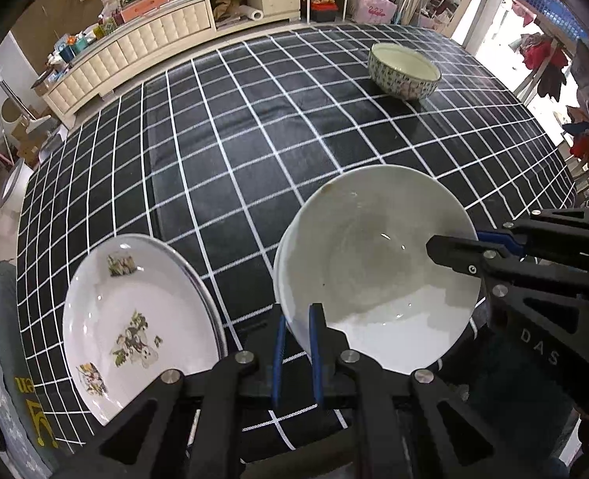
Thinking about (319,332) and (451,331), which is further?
(451,331)

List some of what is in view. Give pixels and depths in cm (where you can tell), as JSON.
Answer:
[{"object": "large plain white ceramic bowl", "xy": [375, 273], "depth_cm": 14.6}, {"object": "window", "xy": [484, 18]}, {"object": "small patterned bowl", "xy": [403, 75], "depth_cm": 21.3}]

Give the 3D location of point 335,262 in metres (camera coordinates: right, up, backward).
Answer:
(0.025, -0.014, -0.144)

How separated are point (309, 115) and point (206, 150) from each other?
4.86 inches

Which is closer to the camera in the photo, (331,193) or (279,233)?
(331,193)

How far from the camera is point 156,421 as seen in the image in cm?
4.2

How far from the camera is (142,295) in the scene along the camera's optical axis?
16.8cm

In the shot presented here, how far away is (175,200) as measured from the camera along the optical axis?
22.2 centimetres

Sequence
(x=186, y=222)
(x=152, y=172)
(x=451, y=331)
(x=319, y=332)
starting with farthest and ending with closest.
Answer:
(x=152, y=172) > (x=186, y=222) > (x=451, y=331) > (x=319, y=332)

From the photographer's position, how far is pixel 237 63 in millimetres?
301

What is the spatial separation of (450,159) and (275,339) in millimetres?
282

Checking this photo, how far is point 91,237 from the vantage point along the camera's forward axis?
0.212 m

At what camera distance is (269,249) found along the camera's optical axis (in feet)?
0.671

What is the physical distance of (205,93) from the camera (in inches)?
10.91

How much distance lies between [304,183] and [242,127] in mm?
106

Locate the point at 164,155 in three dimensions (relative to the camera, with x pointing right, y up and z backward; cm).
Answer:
(-15.3, 10.0, -24.2)

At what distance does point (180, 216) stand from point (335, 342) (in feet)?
0.636

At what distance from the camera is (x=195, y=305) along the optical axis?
147 mm
